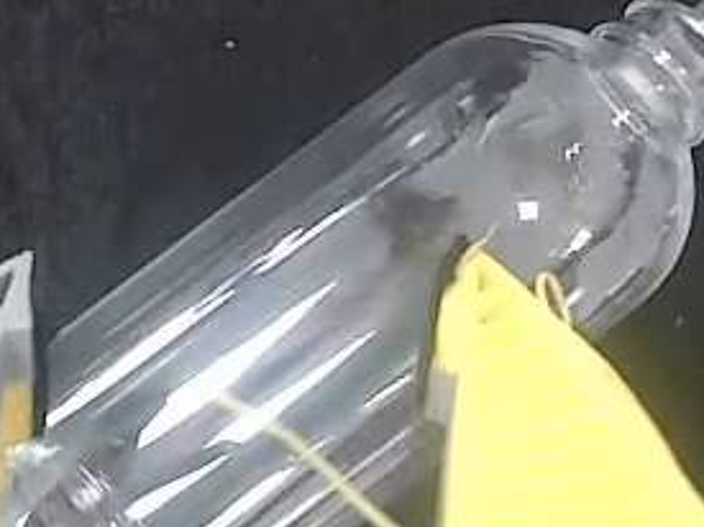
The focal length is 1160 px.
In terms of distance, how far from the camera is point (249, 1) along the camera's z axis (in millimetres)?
169

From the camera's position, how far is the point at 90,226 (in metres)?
0.17

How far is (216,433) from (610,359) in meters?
0.07

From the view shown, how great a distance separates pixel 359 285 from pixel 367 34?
4.8 cm

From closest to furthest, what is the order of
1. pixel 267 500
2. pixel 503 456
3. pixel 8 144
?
pixel 503 456 < pixel 267 500 < pixel 8 144

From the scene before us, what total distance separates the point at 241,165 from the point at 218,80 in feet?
0.04

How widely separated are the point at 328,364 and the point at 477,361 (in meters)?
0.03

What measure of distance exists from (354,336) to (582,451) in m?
0.04

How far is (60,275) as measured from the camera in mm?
167

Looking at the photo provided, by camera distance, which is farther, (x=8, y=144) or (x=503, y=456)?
(x=8, y=144)

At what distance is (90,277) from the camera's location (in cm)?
16.8

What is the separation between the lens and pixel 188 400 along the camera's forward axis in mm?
140

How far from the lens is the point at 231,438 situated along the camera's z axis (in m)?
0.14

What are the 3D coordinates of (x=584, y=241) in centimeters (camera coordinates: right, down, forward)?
(2.9, -0.3, 15.2)

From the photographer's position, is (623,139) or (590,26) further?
(590,26)

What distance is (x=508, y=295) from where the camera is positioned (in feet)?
0.42

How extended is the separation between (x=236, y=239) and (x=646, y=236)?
0.05 meters

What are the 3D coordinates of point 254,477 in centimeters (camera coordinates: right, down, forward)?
(-1.1, 2.5, 13.9)

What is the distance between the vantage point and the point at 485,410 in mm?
111

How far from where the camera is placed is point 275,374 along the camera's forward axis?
5.60 inches

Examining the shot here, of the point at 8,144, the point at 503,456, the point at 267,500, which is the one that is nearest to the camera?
the point at 503,456

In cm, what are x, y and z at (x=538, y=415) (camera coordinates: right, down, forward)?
(1.6, 1.3, 11.0)

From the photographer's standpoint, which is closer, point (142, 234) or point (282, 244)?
point (282, 244)
